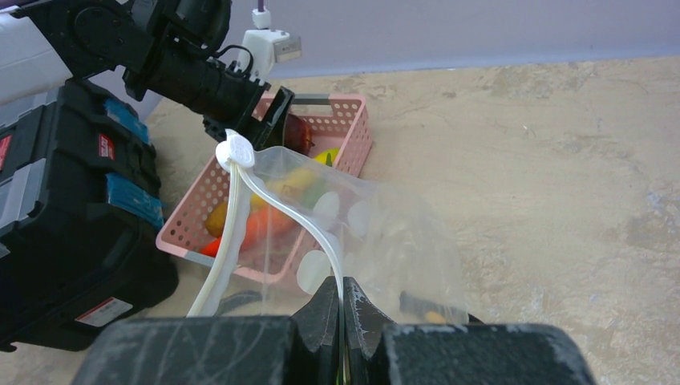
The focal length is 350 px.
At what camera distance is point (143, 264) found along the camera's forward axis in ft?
1.456

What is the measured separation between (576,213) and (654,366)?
16.2cm

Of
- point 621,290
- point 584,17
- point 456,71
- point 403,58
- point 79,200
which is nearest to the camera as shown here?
point 621,290

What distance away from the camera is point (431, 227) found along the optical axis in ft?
1.445

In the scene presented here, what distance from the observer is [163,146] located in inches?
29.03

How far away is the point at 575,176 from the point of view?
427 millimetres

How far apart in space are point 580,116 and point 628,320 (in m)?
0.277

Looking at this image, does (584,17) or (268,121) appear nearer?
(268,121)

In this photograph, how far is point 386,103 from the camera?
609mm

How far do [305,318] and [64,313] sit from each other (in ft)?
1.561

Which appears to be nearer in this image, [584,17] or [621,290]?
[621,290]

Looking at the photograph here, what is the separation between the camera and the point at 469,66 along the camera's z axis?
1.970 ft

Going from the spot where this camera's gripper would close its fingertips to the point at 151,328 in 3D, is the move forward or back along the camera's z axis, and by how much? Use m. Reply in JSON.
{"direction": "back", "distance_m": 0.113}

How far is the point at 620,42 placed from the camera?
51.6 cm

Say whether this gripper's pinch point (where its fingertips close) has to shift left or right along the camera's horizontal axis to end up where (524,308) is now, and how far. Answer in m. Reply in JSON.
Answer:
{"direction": "right", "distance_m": 0.187}

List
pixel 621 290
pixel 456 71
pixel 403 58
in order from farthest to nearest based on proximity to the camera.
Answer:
pixel 403 58
pixel 456 71
pixel 621 290

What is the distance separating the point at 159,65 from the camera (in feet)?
1.057

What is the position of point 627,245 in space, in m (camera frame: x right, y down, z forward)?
(0.298, 0.052, 0.364)

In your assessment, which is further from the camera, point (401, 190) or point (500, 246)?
point (401, 190)

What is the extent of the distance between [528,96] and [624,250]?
10.37 inches

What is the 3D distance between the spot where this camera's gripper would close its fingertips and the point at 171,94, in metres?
0.303

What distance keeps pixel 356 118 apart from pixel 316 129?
127mm

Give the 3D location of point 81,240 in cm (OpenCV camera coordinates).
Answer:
(-29.3, 4.8, 38.1)

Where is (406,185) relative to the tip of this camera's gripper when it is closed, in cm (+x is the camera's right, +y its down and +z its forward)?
(8.7, -5.2, 34.8)

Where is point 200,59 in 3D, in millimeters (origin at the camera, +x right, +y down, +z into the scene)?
(-148, -139, 351)

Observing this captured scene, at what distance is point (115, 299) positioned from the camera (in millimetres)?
457

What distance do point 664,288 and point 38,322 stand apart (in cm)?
67.5
